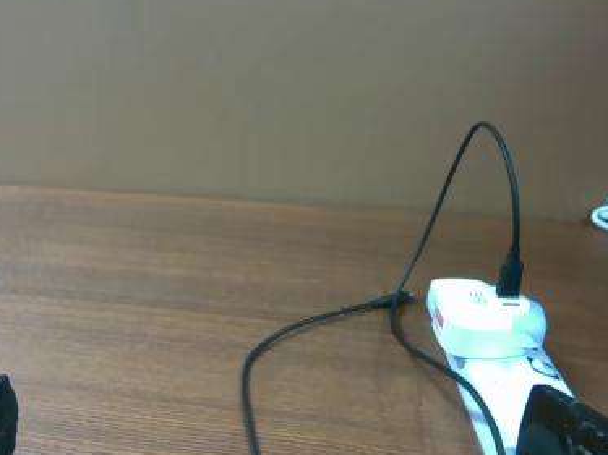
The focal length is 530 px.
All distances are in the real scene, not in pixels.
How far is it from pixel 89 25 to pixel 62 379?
39.0cm

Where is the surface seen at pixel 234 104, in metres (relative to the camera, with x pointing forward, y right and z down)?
(0.586, -0.079, -0.139)

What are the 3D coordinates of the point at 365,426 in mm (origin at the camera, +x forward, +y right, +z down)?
(332, 38, 124)

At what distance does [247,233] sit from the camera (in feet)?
1.83

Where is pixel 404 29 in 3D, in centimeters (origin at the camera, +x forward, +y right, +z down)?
(54.3, 10.2, -20.3)

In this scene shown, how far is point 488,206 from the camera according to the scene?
62.6 centimetres

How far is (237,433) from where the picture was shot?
12.58 inches

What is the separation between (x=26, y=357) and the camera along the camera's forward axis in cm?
36.7

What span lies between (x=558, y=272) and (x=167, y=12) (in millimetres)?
473

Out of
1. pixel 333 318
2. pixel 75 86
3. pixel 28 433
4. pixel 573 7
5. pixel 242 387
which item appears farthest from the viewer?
pixel 75 86

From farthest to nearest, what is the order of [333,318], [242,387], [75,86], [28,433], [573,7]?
[75,86] > [573,7] > [333,318] > [242,387] > [28,433]

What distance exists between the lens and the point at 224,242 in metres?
0.54

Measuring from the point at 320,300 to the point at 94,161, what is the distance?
351mm

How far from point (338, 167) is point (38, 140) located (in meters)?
0.36

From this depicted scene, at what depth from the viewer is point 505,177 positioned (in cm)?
61.0

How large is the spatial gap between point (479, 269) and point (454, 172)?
140mm

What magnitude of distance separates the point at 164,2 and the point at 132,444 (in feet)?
1.43

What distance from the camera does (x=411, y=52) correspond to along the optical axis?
1.815 ft

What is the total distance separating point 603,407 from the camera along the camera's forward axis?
14.19 inches

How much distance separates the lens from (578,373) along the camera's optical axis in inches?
15.37

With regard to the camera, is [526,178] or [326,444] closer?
[326,444]

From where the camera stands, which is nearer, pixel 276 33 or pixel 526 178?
pixel 276 33
